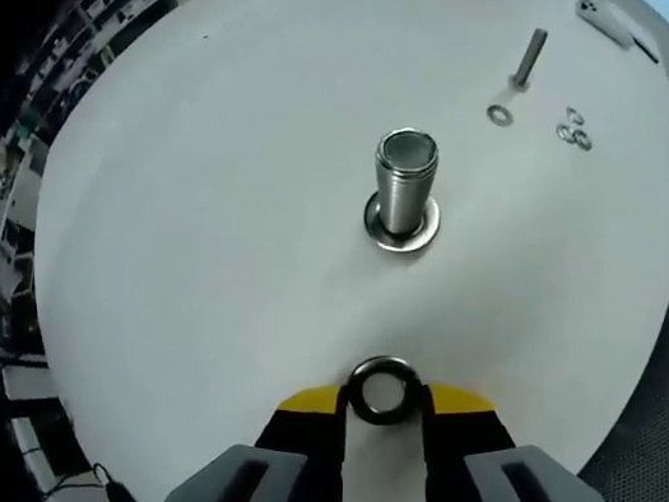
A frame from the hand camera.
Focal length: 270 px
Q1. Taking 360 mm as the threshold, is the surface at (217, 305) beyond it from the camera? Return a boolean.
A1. False

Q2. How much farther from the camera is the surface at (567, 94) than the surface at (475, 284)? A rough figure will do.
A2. Approx. 21 mm

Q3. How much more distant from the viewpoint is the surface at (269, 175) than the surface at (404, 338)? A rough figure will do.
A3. Approx. 40 mm

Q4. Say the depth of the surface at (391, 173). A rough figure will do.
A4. Approx. 78 mm

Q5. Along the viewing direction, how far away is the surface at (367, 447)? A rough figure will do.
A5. Approx. 113 mm

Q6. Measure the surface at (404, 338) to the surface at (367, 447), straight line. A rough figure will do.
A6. Approx. 64 mm

